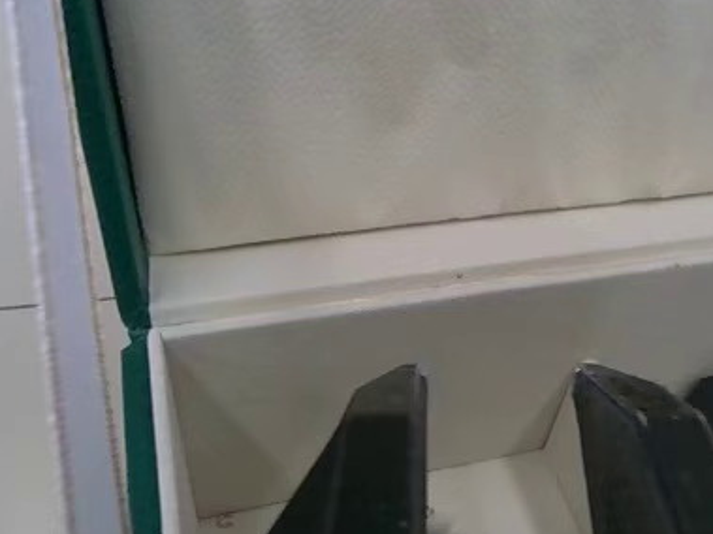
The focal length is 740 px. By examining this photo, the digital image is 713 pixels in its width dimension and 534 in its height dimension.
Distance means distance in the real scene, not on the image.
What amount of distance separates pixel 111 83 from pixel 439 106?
0.186ft

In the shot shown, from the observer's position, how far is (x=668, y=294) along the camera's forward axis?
0.465 feet

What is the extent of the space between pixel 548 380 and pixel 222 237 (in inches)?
2.75

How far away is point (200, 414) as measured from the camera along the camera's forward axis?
132 millimetres

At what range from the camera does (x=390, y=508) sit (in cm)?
6.7

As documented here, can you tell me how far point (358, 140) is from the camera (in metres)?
0.140

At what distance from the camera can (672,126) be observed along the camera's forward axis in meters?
0.153

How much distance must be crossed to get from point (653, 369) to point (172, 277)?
0.100 meters

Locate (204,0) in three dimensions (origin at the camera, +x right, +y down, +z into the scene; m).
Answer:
(-0.024, -0.043, 0.125)

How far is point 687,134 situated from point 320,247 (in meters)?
0.082

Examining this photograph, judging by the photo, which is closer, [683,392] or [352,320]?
[352,320]

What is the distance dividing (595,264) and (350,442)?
0.259ft

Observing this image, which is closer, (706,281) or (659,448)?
(659,448)

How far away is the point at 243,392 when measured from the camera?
0.432ft

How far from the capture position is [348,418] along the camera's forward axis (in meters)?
0.083

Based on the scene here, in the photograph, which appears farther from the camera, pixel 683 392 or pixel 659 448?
pixel 683 392

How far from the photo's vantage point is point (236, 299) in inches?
5.15

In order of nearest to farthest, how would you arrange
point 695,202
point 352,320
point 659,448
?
point 659,448 → point 352,320 → point 695,202

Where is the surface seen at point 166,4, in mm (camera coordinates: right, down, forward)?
(-30, -42, 125)

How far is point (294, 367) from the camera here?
131mm

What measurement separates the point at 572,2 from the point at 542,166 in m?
0.031

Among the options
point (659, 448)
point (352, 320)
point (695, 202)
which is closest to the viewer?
point (659, 448)

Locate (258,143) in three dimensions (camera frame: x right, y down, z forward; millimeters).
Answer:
(-17, -22, 137)
